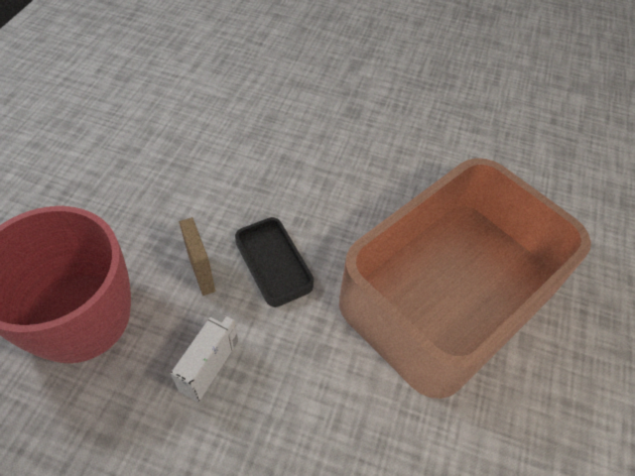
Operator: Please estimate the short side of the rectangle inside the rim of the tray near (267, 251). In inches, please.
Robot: 1.5 inches.
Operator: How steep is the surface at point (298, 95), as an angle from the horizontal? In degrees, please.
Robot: 0 degrees.
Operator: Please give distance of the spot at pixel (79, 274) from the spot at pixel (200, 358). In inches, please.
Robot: 5.7 inches.
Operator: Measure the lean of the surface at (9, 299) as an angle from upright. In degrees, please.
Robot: 9 degrees.
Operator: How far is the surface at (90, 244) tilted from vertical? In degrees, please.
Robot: 7 degrees.
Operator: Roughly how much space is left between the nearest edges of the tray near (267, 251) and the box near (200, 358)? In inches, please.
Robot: 1.6 inches.
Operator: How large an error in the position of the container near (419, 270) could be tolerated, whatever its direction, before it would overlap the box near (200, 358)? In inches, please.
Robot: 3.4 inches.
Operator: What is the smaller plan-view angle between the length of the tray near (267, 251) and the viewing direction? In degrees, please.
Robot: 31 degrees.
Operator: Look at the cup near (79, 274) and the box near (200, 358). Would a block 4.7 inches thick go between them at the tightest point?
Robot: No.
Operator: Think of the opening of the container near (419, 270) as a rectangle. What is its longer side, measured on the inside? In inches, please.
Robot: 6.3 inches.
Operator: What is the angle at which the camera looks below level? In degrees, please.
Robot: 55 degrees.
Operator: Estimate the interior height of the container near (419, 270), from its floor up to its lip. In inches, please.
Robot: 2.3 inches.
